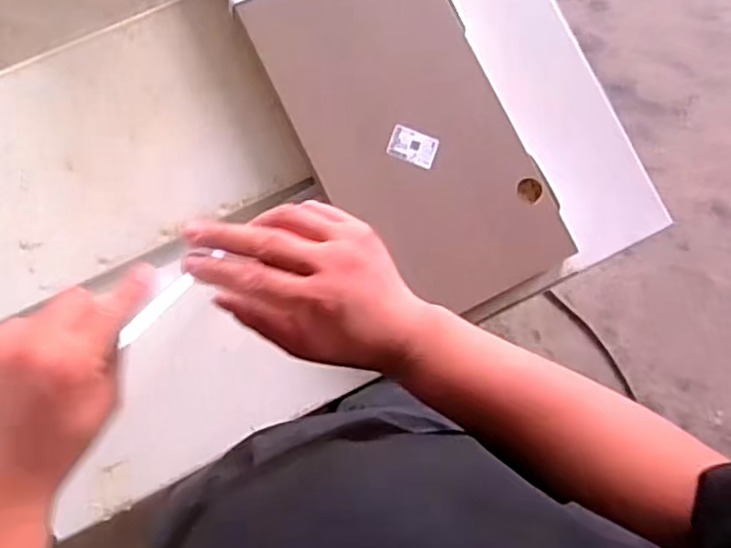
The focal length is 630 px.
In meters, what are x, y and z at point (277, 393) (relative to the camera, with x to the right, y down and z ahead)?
(-0.117, 0.148, 0.820)

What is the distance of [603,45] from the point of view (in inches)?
71.38

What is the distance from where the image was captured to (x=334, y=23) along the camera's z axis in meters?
0.810

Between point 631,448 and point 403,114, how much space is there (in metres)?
0.519

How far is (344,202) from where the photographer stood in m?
0.815

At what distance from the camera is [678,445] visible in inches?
16.77

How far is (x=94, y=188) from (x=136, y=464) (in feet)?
1.132

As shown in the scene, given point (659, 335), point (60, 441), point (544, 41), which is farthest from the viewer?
point (659, 335)

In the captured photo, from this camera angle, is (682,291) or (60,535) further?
(682,291)

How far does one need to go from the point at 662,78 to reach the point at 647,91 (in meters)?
0.049

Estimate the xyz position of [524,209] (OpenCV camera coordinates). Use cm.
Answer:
(20.6, -9.1, 86.7)

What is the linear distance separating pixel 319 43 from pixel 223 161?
0.666 feet

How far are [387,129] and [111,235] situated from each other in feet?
1.258

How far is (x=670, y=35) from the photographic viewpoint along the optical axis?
1.811 meters

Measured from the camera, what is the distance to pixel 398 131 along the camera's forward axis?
32.21 inches

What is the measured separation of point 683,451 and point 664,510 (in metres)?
0.039

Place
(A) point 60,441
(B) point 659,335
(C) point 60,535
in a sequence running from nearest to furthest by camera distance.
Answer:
(A) point 60,441, (C) point 60,535, (B) point 659,335

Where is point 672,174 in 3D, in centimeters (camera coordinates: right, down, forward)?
(83.4, -28.7, 184.2)

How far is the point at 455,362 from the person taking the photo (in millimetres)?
440

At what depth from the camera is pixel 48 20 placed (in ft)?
4.802

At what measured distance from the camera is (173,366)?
0.780 meters

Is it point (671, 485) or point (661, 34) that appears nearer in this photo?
point (671, 485)

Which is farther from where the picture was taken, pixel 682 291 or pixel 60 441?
pixel 682 291
